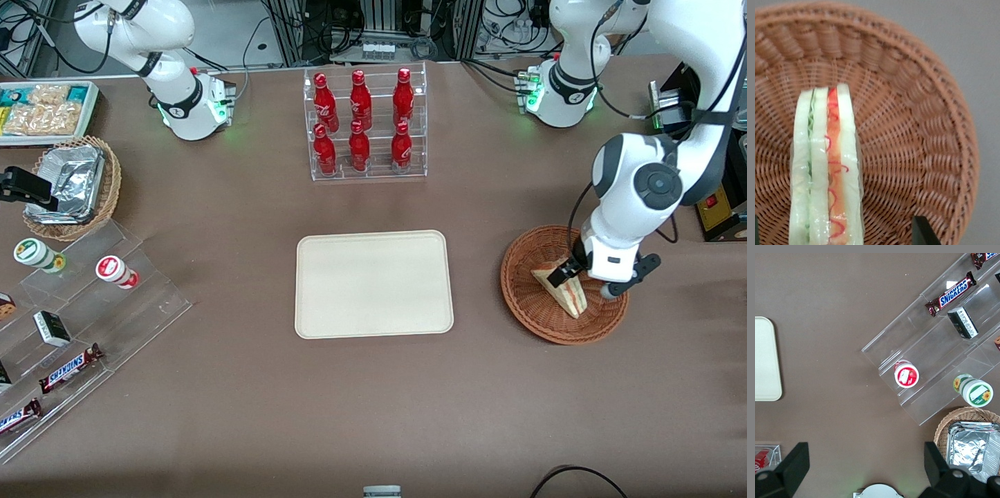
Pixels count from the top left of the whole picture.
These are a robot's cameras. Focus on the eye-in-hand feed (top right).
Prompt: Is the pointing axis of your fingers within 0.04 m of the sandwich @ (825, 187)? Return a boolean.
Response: True

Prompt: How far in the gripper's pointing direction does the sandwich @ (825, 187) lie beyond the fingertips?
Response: 14 mm

